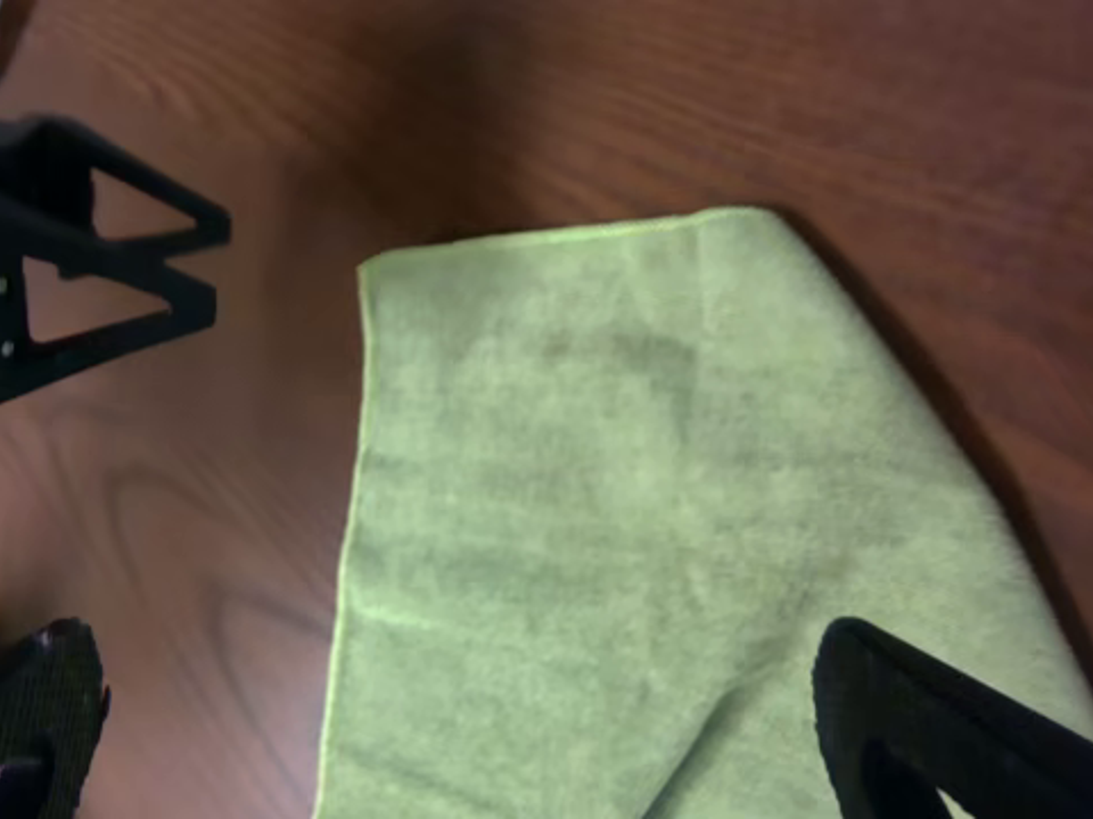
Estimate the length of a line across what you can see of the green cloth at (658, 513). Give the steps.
Real size ~ 24.4 cm
Edge pixels: (351, 517), (997, 510)
Size in pixels = sqrt((997 - 351)**2 + (517 - 510)**2) = 646 px
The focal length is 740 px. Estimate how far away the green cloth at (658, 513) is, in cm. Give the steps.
Depth = focal length * real size / size in pixels = 740 * 24.4 / 646 = 28.0 cm
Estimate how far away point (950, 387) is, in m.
0.234
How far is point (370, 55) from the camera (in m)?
0.389
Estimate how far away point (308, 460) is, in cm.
36.7
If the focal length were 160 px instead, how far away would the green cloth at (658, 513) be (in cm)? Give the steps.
Depth = focal length * real size / size in pixels = 160 * 24.4 / 646 = 6.0 cm
